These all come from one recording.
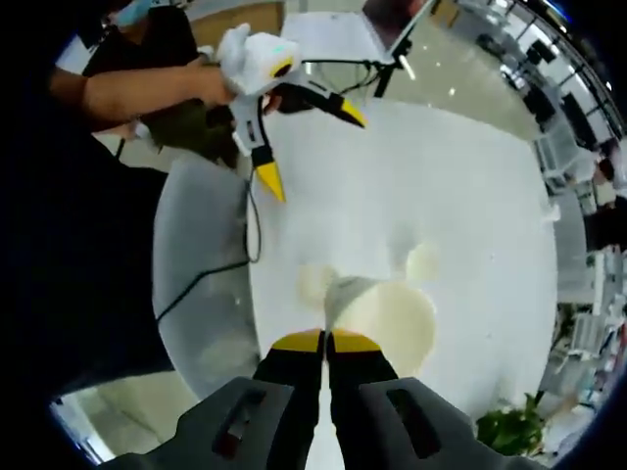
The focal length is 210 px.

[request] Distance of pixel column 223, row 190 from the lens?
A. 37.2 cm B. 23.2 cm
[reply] A
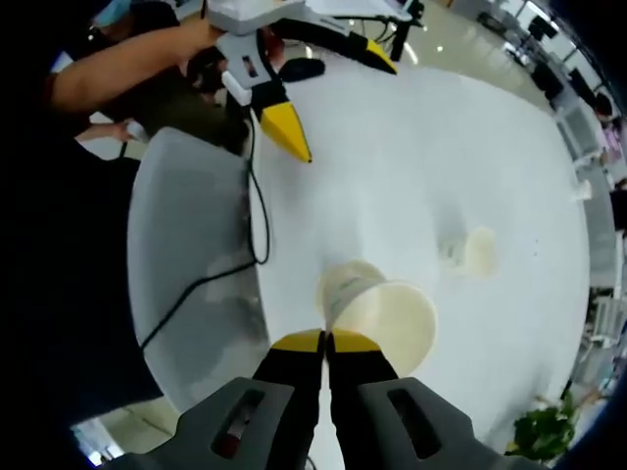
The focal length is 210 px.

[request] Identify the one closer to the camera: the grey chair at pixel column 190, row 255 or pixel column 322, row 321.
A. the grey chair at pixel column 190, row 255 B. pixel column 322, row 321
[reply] A
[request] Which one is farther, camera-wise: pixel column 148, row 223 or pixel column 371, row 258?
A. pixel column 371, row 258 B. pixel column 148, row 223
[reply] A
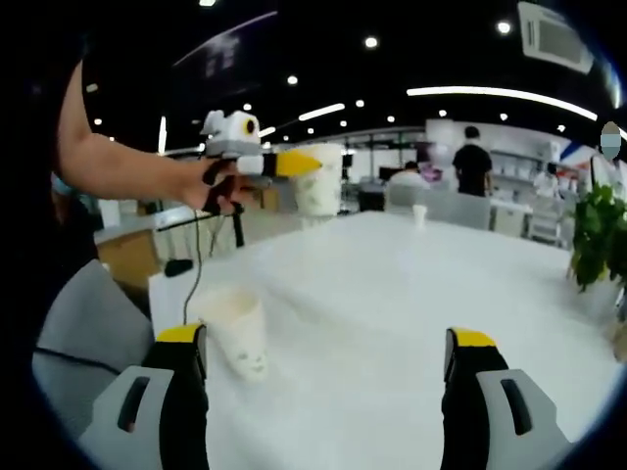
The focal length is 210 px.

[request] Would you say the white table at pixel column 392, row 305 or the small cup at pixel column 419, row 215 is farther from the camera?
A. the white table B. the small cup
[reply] B
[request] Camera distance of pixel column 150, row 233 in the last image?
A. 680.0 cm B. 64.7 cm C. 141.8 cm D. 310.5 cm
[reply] C
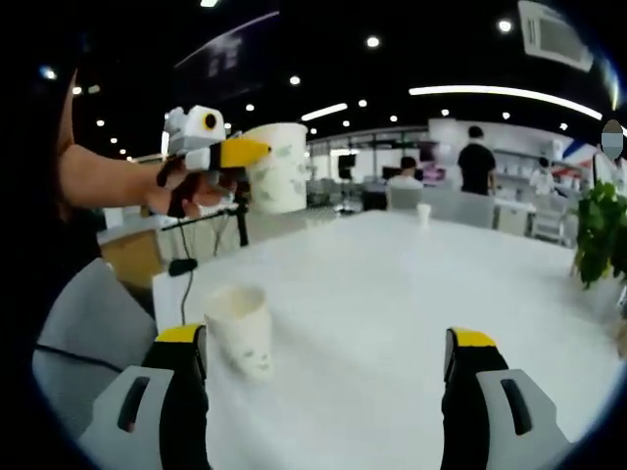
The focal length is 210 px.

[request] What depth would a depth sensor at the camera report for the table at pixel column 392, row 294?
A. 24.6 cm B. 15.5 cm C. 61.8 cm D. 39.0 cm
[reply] D
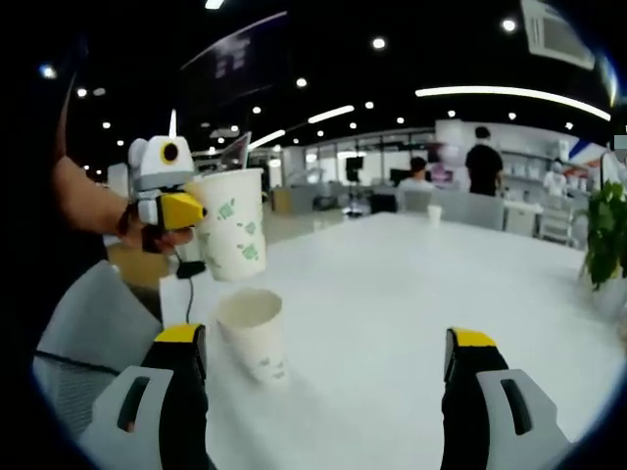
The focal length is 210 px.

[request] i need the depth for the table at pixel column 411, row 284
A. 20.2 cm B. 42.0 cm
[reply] B
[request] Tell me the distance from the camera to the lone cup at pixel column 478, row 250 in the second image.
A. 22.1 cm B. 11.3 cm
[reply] A
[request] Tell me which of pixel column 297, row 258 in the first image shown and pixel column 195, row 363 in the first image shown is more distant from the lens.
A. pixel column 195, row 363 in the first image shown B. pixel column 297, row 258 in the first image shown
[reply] B
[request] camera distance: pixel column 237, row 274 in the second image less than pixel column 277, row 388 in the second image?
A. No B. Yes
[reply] A
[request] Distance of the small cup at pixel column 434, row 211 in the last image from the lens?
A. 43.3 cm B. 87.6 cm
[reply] B
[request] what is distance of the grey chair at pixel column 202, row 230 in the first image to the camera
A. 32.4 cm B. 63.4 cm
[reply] A
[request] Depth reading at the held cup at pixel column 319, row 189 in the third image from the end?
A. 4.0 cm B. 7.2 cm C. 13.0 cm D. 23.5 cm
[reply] D
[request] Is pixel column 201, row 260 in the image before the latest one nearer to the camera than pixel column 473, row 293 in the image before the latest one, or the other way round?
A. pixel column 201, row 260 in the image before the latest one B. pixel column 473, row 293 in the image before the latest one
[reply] B
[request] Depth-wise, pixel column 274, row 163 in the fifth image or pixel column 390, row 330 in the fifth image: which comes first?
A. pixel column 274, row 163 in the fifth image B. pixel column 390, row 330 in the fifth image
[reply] B
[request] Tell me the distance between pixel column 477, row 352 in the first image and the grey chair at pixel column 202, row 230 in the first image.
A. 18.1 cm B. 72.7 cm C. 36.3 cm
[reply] B
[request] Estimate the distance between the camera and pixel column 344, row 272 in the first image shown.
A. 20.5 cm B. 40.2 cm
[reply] B
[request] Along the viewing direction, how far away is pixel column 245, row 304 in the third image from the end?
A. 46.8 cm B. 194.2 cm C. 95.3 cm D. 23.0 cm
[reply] D
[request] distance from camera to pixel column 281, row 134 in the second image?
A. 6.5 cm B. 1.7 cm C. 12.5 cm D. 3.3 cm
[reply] C
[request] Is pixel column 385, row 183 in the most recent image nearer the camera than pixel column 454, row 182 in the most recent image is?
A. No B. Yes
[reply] A
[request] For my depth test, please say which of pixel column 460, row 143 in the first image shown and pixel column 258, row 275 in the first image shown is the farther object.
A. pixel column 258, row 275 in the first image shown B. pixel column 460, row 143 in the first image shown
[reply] B
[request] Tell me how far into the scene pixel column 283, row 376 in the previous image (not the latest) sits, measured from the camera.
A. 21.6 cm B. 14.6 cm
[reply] A
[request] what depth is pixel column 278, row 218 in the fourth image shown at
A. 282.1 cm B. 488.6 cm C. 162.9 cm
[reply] B
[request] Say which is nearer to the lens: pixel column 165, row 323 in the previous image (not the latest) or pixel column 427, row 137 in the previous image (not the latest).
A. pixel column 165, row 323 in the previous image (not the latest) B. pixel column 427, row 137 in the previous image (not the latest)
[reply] A
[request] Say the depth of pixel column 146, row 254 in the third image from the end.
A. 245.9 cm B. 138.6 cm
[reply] B
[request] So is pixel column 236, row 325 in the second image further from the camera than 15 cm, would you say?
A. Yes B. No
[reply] A
